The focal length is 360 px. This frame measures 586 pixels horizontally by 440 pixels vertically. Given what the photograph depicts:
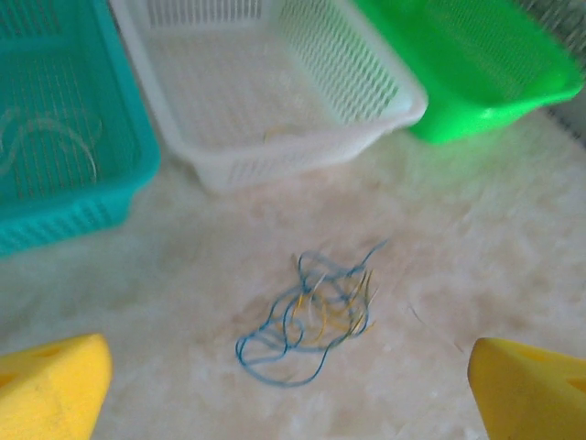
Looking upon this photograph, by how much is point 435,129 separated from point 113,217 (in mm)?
386

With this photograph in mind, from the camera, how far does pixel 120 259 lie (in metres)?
0.328

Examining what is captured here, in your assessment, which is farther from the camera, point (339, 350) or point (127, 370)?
point (339, 350)

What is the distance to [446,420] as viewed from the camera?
0.312 meters

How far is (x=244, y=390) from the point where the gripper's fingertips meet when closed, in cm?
22.7

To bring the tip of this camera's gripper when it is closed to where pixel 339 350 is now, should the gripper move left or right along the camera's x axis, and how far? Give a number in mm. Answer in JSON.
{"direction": "right", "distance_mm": 47}

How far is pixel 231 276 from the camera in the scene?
0.341 m

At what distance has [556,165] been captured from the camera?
1.721 feet

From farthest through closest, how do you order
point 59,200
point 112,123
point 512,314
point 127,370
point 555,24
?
point 555,24
point 512,314
point 112,123
point 127,370
point 59,200

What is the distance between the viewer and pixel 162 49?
0.472 metres

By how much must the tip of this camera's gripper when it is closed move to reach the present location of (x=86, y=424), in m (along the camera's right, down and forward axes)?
(-0.049, 0.014, -0.008)

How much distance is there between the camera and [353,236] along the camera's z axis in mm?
391

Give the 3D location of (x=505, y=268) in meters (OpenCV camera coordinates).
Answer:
(0.251, 0.052, 0.410)

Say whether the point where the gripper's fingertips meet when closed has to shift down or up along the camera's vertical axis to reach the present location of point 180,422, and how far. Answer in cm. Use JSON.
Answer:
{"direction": "down", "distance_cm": 11.8}

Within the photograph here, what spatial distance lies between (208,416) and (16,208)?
0.660 ft

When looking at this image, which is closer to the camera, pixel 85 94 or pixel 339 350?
pixel 339 350

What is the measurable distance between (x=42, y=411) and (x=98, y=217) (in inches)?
10.17

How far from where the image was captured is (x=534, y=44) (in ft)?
1.689

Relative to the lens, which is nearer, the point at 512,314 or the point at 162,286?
the point at 162,286

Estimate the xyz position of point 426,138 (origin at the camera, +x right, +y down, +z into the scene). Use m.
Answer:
(0.187, -0.113, 0.482)

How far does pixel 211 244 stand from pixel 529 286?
357 millimetres

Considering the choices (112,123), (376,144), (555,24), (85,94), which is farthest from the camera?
(555,24)

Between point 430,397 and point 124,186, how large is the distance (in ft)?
1.017

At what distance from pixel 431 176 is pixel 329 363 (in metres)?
0.277

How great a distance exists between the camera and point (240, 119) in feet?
1.427

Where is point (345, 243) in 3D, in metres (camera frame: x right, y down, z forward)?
(0.063, 0.022, 0.385)

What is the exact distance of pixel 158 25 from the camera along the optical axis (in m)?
0.481
